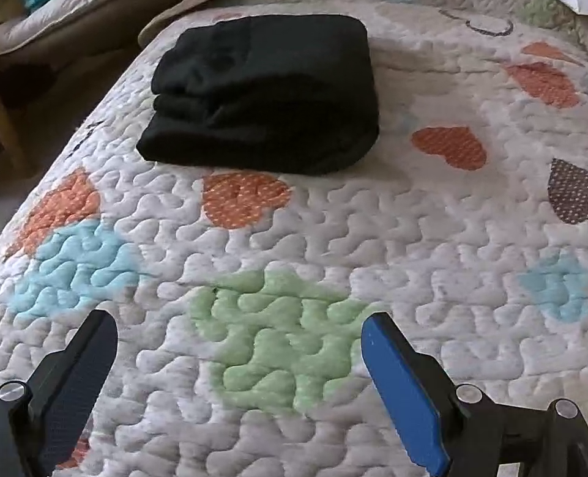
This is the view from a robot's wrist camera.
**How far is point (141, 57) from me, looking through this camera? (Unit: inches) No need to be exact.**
17

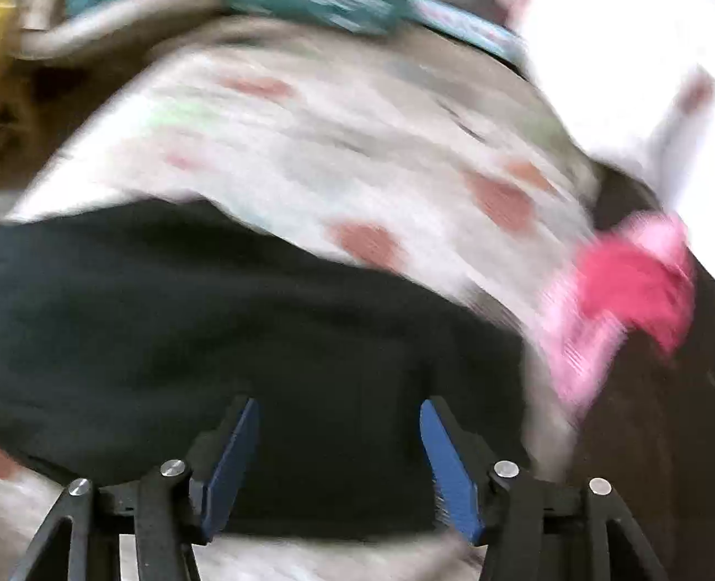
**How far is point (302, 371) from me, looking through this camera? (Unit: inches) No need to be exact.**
8

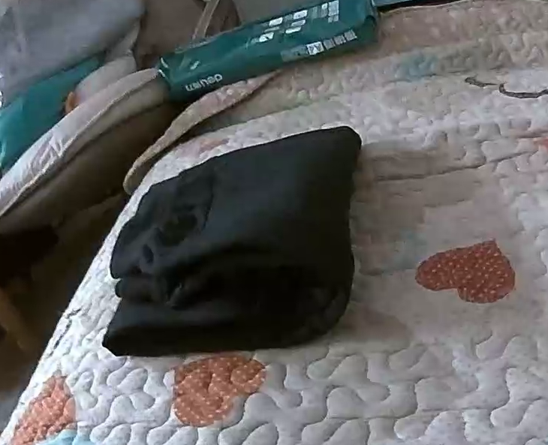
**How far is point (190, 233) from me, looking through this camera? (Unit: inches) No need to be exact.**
12

